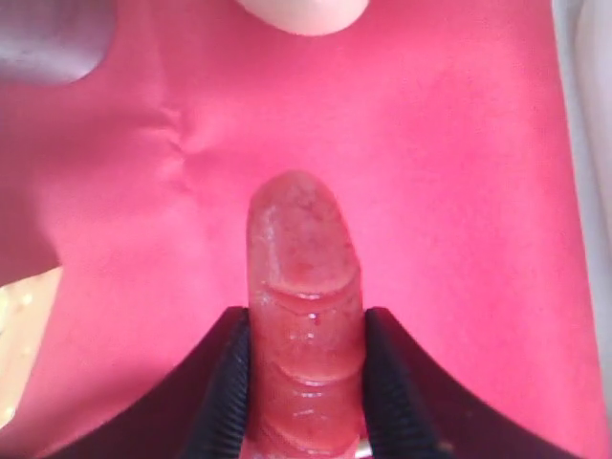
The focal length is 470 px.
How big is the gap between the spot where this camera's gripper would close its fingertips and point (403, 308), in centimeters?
7.7

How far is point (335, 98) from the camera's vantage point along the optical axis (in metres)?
0.176

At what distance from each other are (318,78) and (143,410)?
0.135 m

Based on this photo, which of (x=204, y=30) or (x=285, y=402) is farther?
(x=204, y=30)

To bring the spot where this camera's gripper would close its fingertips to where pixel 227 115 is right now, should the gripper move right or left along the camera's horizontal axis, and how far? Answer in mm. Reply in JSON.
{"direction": "left", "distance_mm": 31}

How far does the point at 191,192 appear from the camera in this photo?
7.24 inches

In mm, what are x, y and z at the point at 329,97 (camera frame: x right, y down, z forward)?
(9, -42, 176)

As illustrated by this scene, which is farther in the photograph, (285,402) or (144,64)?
(144,64)

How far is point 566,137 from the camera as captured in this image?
17.2 cm

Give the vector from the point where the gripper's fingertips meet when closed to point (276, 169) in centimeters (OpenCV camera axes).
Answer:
(-1.2, -4.9, 6.1)

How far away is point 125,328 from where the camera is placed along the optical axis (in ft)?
0.632

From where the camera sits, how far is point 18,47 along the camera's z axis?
0.420 ft

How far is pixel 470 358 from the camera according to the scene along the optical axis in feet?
0.617

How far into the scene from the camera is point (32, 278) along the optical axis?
0.172m

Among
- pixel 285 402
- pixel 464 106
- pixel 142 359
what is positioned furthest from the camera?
pixel 142 359

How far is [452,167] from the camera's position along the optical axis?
0.177m

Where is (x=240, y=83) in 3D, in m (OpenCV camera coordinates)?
(-0.024, -0.048, 0.178)

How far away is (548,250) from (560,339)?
0.117 ft

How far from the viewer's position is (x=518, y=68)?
16.9 centimetres

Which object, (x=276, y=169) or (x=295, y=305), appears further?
(x=276, y=169)

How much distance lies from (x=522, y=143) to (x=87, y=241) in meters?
0.170

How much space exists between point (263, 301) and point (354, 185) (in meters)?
0.091

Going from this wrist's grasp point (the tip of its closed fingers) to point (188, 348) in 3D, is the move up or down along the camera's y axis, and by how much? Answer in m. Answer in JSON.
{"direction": "down", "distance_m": 0.023}

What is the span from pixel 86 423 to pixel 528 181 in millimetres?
201

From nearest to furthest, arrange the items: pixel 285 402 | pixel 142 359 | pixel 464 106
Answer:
1. pixel 285 402
2. pixel 464 106
3. pixel 142 359

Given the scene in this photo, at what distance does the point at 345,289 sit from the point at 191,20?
0.127m

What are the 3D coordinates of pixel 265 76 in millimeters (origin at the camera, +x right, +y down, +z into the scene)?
(-15, -50, 177)
